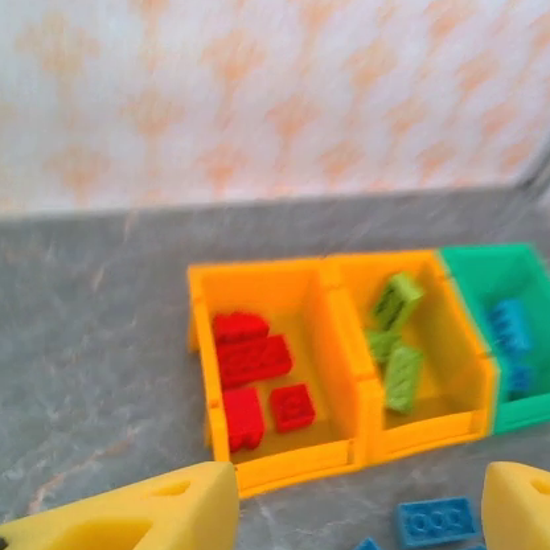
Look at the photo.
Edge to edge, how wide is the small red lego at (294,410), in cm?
3.3 cm

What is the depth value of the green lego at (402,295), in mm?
Roughly 496 mm from the viewpoint.

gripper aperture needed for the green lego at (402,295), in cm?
3.7 cm or so.

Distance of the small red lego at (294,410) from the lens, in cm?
Looks like 43.9 cm.

